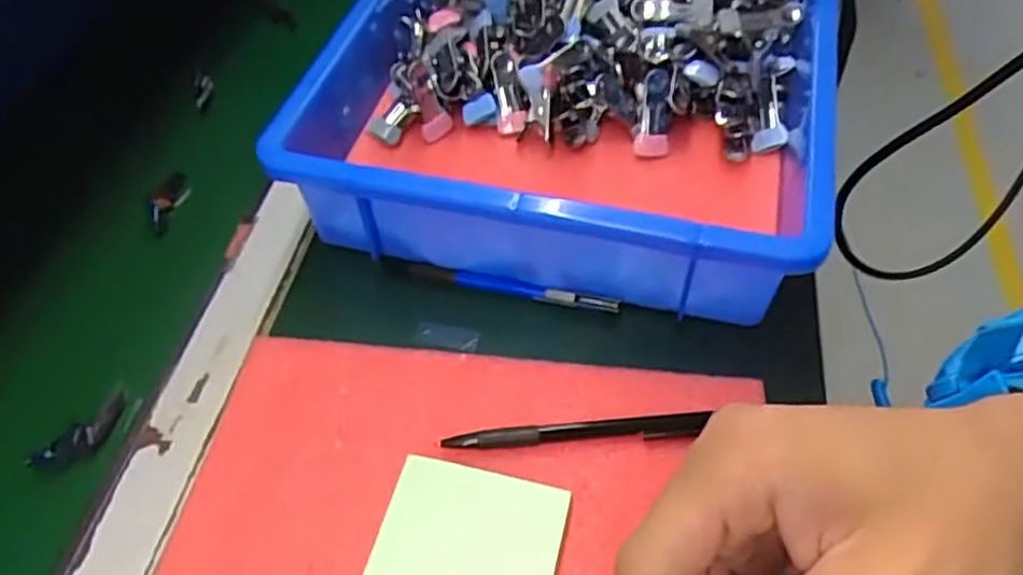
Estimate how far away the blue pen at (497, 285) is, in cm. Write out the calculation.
Opposite edges: (403, 266), (619, 309)
True size parallel to the image plane ~ 12.5 cm
Apparent size = sqrt((619 - 403)**2 + (309 - 266)**2) = 220 px
Focal length ~ 750 px
Distance = focal length * true size / apparent size = 750 * 12.5 / 220 = 42.6 cm
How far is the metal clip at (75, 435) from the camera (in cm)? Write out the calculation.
Opposite edges: (28, 466), (125, 394)
True size parallel to the image plane ~ 6.1 cm
Apparent size = sqrt((125 - 28)**2 + (466 - 394)**2) = 121 px
Distance = focal length * true size / apparent size = 750 * 6.1 / 121 = 37.8 cm
